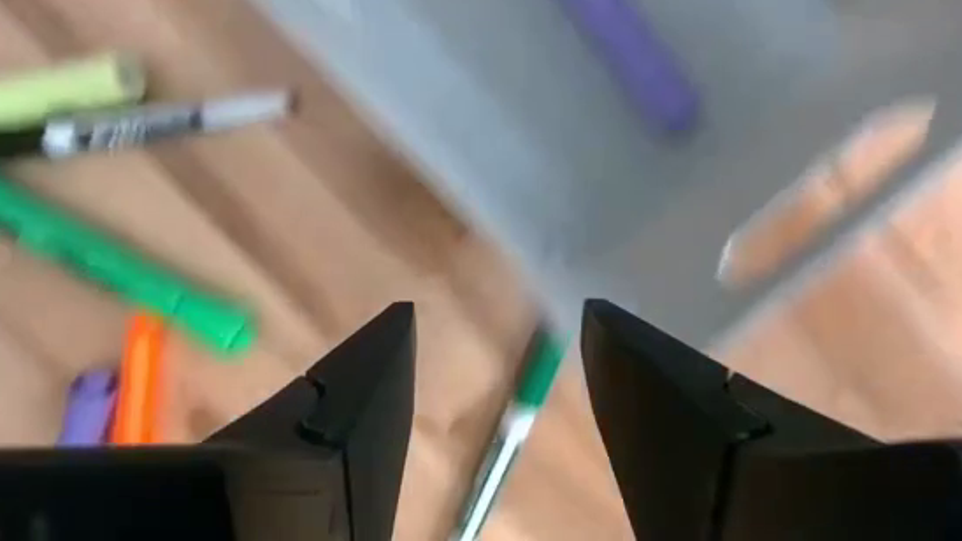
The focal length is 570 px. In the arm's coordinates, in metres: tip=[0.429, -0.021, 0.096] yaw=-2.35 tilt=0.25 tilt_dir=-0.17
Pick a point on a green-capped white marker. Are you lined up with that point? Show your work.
Green-capped white marker: pixel (511, 425)
Going straight down, the gripper lands at: (519, 237)
Error right in the picture ≈ 0.000 m
Error up in the picture ≈ -0.071 m
Picture right, in the arm's axes = (cos(yaw), sin(yaw)) = (cos(-2.35), sin(-2.35)) = (-0.703, -0.711)
Picture up, in the arm's axes = (-sin(yaw), cos(yaw)) = (0.711, -0.703)
Move = error right * picture right + error up * picture up = 0.000 * (-0.703, -0.711) + (-0.071) * (0.711, -0.703) = (-0.050, 0.050) m
Target = tip + move = (0.429, -0.021) + (-0.050, 0.050) = (0.379, 0.029) m
Distance to move = sqrt((-0.050)^2 + 0.050^2) = 0.071 m
Lined up (within 0.02 m)? 0.071 >= 0.02, so no
